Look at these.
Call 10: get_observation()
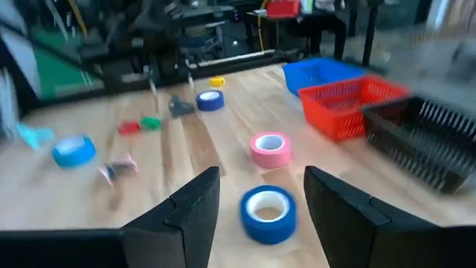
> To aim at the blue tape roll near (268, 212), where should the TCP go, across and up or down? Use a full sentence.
Pointing the fingers straight at the blue tape roll near (268, 212) calls for a shift of 19 mm right and 130 mm down.
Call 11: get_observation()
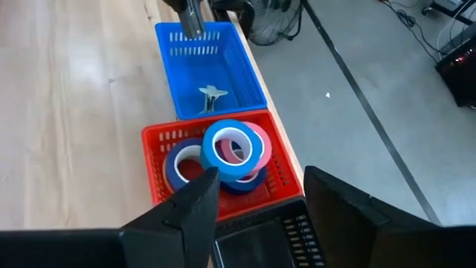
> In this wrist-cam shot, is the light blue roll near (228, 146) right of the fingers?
nope
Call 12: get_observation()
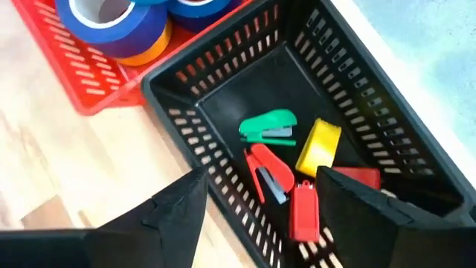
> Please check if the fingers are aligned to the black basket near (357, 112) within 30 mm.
nope
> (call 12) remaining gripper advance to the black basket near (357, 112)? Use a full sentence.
For the fingertips to be even with the black basket near (357, 112), the arm must advance 56 mm.
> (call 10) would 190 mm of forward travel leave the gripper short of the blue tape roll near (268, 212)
nope
